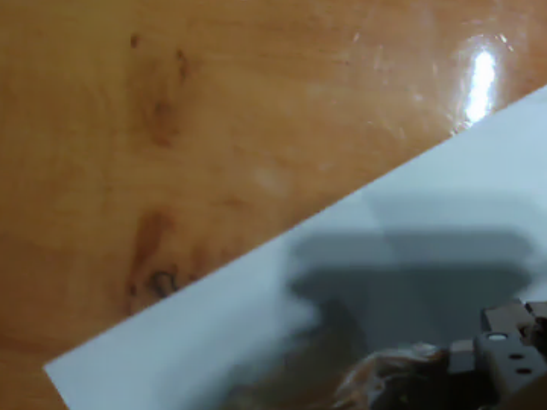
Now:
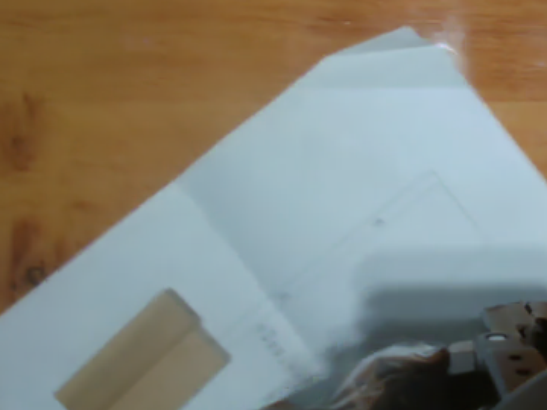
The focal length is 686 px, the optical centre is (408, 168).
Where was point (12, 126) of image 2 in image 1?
[159, 89]
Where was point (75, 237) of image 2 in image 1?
[218, 241]
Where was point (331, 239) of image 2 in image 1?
[538, 293]
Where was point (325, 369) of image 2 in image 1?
out of view
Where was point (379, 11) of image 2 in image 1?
out of view
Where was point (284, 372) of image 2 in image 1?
out of view
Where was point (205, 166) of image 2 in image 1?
[395, 178]
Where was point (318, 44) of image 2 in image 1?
out of view
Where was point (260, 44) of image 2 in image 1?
[487, 35]
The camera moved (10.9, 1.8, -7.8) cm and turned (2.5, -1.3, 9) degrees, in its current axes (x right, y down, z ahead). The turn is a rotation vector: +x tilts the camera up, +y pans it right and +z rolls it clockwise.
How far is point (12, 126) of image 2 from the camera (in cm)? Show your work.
Match in image 1: (159, 89)
Lens distortion: small
With the camera's turn undone = (159, 89) rotated by (-2.5, 1.3, -9) degrees = (170, 158)
Shift in x = 170 - 12 = 158 px
Pixels from centre = 170 - 408 = -238 px
Depth = (focal length · move right - pixels from centre · move ahead) / shift = (686 · 10.9 - (-238) · (-7.8)) / 158 = (7477.4 - 1856.4) / 158 = 5621 / 158 = 35.6 cm
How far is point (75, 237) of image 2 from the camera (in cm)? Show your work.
Match in image 1: (218, 241)
Lens distortion: small
With the camera's turn undone = (218, 241) rotated by (-2.5, 1.3, -9) degrees = (249, 299)
Shift in x = 249 - 75 = 174 px
Pixels from centre = 249 - 408 = -159 px
Depth = (focal length · move right - pixels from centre · move ahead) / shift = (686 · 10.9 - (-159) · (-7.8)) / 174 = (7477.4 - 1240.2) / 174 = 6237.2 / 174 = 35.8 cm
